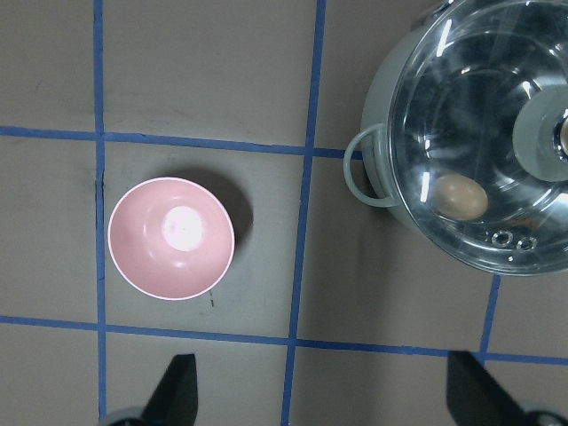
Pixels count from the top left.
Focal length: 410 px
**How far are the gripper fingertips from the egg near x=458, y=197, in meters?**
0.297 meters

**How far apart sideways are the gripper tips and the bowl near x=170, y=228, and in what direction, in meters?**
Left: 0.148 meters

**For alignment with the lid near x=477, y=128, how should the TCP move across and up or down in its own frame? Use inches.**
Right: 7.1 inches, up: 4.6 inches

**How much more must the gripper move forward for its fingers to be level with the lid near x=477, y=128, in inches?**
10.4 inches

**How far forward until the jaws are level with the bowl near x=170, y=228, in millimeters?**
323 millimeters

